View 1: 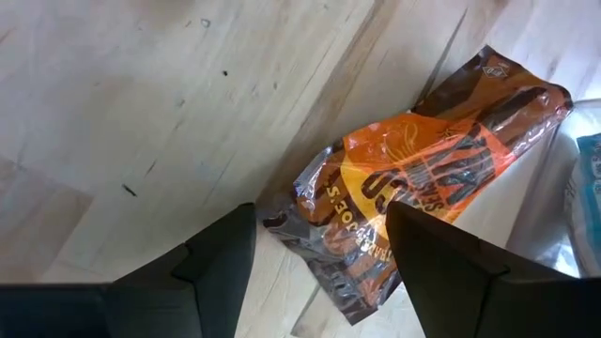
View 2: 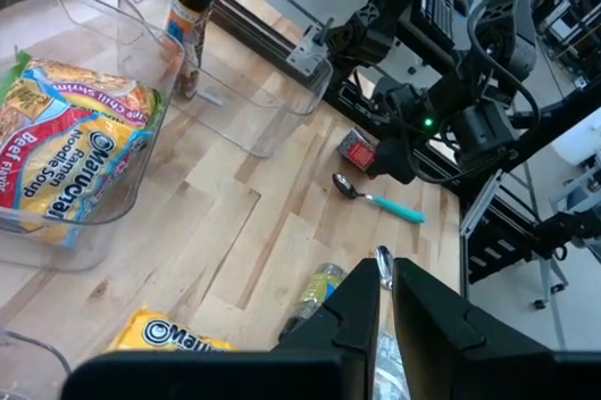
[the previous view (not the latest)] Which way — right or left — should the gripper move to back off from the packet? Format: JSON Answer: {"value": "left"}
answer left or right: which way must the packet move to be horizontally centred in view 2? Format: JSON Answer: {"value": "right"}
